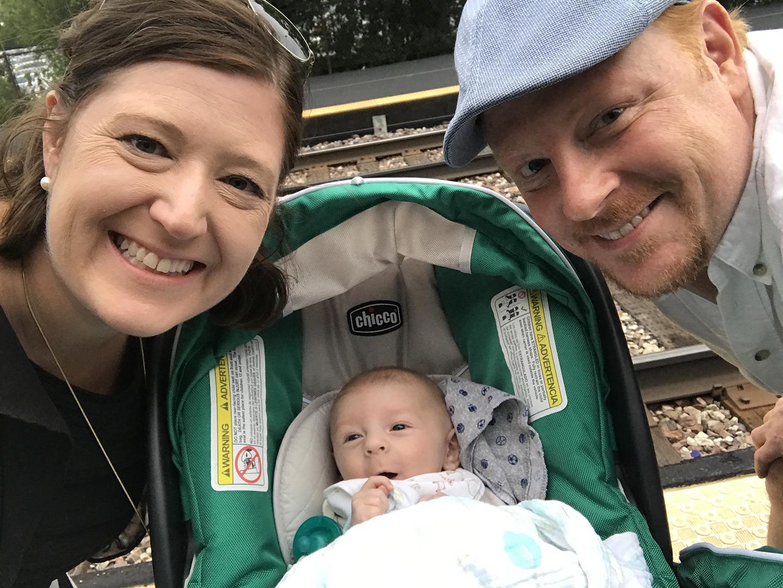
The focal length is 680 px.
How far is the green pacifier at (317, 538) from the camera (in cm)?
54.6
